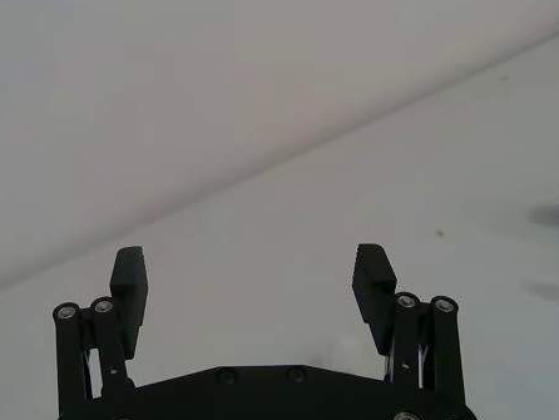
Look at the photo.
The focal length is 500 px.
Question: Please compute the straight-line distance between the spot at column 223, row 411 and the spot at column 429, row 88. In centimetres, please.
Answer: 53.3 cm.

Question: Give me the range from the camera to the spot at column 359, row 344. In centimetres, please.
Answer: 30.2 cm.

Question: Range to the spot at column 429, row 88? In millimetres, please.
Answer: 573 mm.

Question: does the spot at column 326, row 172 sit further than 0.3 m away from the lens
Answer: Yes.

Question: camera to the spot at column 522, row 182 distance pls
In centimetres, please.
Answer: 40.7 cm.

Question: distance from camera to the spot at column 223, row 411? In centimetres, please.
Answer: 10.6 cm.

